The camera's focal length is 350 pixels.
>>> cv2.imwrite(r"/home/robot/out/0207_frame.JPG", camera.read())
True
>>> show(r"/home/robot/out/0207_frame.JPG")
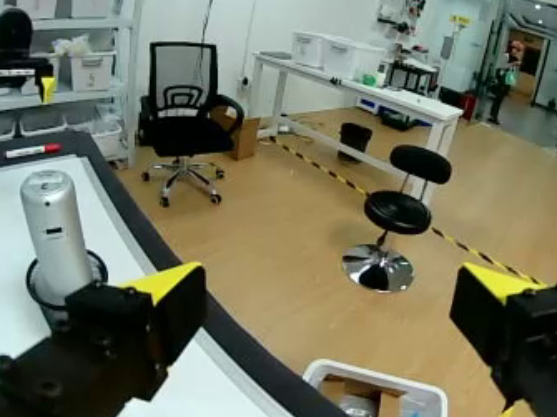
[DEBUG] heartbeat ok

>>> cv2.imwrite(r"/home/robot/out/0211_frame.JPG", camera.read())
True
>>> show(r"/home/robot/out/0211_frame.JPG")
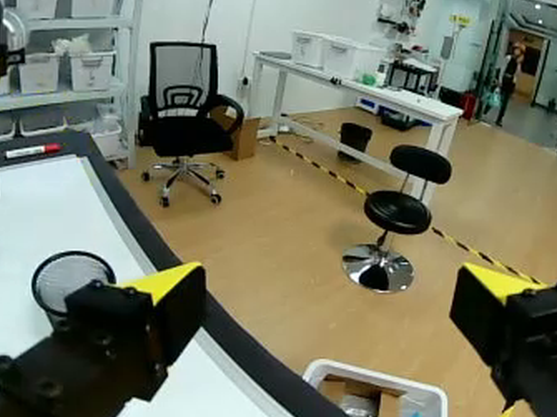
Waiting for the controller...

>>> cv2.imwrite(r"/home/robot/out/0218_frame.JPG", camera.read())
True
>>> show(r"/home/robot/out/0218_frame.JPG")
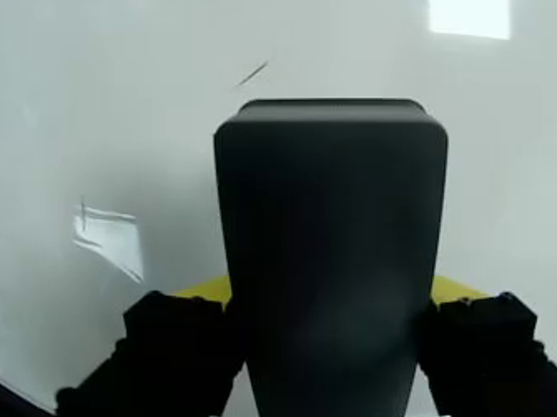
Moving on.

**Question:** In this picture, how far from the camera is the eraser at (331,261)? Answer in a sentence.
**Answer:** Seen from the camera, the eraser at (331,261) lies at a depth of 0.08 m.

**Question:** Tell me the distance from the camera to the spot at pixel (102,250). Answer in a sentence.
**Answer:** Measured from the camera, the spot at pixel (102,250) is 0.19 m away.

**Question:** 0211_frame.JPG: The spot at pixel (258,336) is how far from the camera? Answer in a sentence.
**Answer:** In camera coordinates, the spot at pixel (258,336) has a depth of 1.33 m.

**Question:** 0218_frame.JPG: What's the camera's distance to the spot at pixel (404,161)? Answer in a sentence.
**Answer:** The camera is separated from the spot at pixel (404,161) by 0.07 m.

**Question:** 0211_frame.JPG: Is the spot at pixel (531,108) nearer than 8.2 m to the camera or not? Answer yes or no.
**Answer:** Yes.

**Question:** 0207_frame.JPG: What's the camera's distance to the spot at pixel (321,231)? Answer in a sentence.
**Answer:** In camera coordinates, the spot at pixel (321,231) has a depth of 2.00 m.

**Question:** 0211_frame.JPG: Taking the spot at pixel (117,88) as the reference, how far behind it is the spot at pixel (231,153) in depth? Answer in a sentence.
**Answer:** The spot at pixel (231,153) is more remote from the camera than the spot at pixel (117,88) by 0.77 m.

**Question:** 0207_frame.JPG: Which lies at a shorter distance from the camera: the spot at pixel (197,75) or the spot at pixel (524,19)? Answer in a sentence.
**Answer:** Of the spot at pixel (524,19) and the spot at pixel (197,75), the one nearer the lens is the spot at pixel (197,75).

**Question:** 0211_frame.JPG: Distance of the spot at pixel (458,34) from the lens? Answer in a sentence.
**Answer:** The picture puts the spot at pixel (458,34) at a depth of 4.76 m.

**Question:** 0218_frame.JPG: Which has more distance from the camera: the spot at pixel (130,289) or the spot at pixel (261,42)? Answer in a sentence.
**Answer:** Between the spot at pixel (261,42) and the spot at pixel (130,289), the object deeper in the scene is the spot at pixel (130,289).

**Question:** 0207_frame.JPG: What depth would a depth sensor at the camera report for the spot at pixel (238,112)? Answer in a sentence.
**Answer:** The estimated depth of the spot at pixel (238,112) from the camera is 1.90 m.

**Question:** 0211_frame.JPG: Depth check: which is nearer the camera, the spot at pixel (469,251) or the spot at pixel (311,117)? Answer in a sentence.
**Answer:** In the depth comparison of the spot at pixel (469,251) and the spot at pixel (311,117), the closer one is the spot at pixel (469,251).

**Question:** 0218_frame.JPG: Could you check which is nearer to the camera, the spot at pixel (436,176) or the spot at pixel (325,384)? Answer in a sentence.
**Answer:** Comparing the spot at pixel (436,176) and the spot at pixel (325,384), the smaller distance from the camera belongs to the spot at pixel (436,176).

